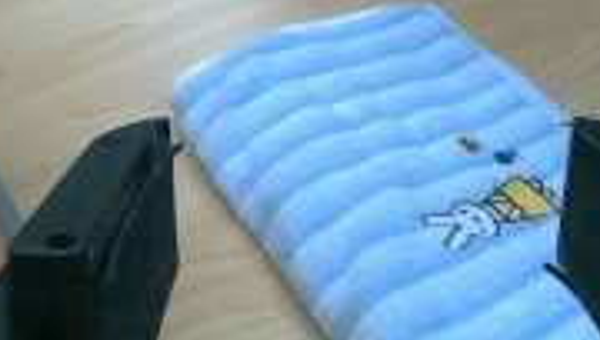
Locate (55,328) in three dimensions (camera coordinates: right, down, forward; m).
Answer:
(-0.024, 0.015, 0.071)

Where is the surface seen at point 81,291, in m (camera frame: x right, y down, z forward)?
(-0.021, 0.012, 0.070)

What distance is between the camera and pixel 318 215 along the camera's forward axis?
10.34 inches

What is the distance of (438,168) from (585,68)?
12.9 centimetres

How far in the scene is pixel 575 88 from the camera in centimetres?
35.5

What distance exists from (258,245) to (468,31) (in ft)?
0.590

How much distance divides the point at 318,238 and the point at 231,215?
0.047m

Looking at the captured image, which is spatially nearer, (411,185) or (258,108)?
(411,185)

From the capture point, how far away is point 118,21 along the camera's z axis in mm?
377

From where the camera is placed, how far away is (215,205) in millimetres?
294

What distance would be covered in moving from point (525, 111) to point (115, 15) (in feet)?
0.707

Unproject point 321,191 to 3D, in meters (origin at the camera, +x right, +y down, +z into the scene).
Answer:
(0.008, 0.008, 0.269)

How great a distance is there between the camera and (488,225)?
10.73 inches

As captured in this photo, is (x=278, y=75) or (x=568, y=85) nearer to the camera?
(x=278, y=75)

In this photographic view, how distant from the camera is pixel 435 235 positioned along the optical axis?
265 mm

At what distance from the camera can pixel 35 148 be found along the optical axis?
311mm

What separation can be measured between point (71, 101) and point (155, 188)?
0.850ft

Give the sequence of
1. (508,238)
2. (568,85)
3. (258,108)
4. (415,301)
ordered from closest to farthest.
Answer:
(415,301) < (508,238) < (258,108) < (568,85)

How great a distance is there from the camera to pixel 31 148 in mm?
311

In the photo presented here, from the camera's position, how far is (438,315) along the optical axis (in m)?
0.239

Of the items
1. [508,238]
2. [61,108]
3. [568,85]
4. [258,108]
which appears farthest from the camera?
[568,85]

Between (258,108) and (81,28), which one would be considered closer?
(258,108)

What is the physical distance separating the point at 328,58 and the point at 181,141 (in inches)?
2.99
